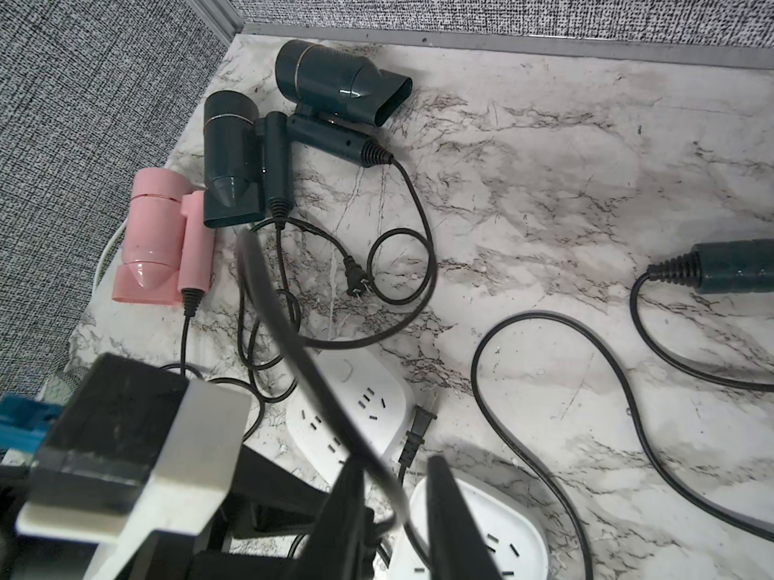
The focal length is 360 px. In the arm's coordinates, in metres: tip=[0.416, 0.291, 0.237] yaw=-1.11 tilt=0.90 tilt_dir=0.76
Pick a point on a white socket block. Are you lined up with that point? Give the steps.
White socket block: at (508, 526)
Spot straight below the gripper: (495, 450)
Error right in the image ≈ 0.008 m
Error up in the image ≈ -0.042 m
Image right, in the arm's axes = (cos(yaw), sin(yaw)) = (cos(-1.11), sin(-1.11)) = (0.445, -0.896)
Image up, in the arm's axes = (-sin(yaw), cos(yaw)) = (0.896, 0.445)
Move = error right * image right + error up * image up = 0.008 * (0.445, -0.896) + (-0.042) * (0.896, 0.445) = (-0.034, -0.026) m
Goal = tip + move = (0.416, 0.291) + (-0.034, -0.026) = (0.382, 0.265) m
Distance to move = sqrt((-0.034)^2 + (-0.026)^2) = 0.043 m
Lined up (within 0.02 m)? 0.043 >= 0.02, so no
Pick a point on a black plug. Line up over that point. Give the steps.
Black plug: at (357, 276)
Spot straight below the gripper: (495, 450)
Error right in the image ≈ -0.118 m
Error up in the image ≈ 0.145 m
Image right, in the arm's axes = (cos(yaw), sin(yaw)) = (cos(-1.11), sin(-1.11)) = (0.445, -0.896)
Image up, in the arm's axes = (-sin(yaw), cos(yaw)) = (0.896, 0.445)
Move = error right * image right + error up * image up = -0.118 * (0.445, -0.896) + 0.145 * (0.896, 0.445) = (0.077, 0.170) m
Goal = tip + move = (0.416, 0.291) + (0.077, 0.170) = (0.493, 0.461) m
Distance to move = sqrt(0.077^2 + 0.170^2) = 0.187 m
Lined up before the move (within 0.02 m)? 0.187 >= 0.02, so no
